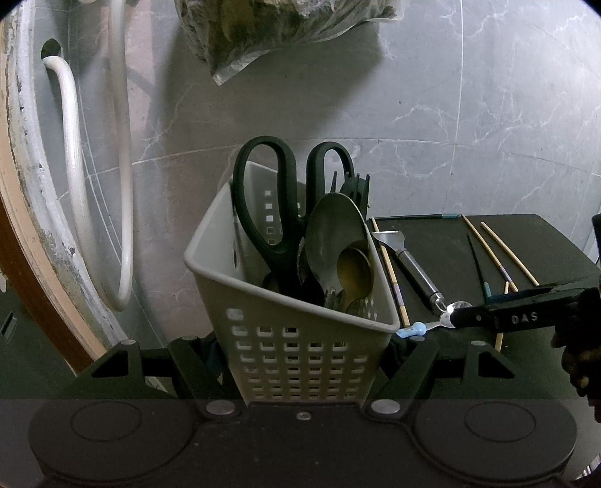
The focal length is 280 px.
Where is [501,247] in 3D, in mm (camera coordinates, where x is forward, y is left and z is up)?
(389, -332, 16)

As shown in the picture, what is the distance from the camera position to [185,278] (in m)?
0.483

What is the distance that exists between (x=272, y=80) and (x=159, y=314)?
48.7 centimetres

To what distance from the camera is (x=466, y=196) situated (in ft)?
1.501

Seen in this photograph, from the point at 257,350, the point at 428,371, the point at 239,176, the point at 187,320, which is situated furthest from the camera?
the point at 187,320

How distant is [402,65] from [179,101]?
0.317m

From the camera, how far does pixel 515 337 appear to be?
24.4 centimetres

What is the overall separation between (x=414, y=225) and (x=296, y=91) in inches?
11.17

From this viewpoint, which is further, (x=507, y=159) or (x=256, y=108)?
(x=507, y=159)

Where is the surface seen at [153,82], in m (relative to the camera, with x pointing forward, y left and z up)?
(0.288, 0.205, 0.238)

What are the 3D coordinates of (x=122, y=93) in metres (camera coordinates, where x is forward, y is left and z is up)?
(0.233, 0.208, 0.188)

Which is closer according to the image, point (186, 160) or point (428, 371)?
point (428, 371)

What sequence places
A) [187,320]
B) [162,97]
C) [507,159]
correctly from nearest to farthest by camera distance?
[162,97] < [507,159] < [187,320]

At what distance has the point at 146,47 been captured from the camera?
0.254m

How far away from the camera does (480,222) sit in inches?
18.03

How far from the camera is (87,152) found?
1.051ft

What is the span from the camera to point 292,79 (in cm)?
32.1

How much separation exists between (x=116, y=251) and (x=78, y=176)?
282mm

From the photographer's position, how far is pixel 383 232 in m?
0.409

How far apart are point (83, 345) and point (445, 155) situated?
2.301 feet

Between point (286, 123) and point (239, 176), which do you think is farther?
point (286, 123)

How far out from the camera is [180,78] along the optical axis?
0.294 m

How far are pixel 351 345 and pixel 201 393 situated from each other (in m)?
0.059
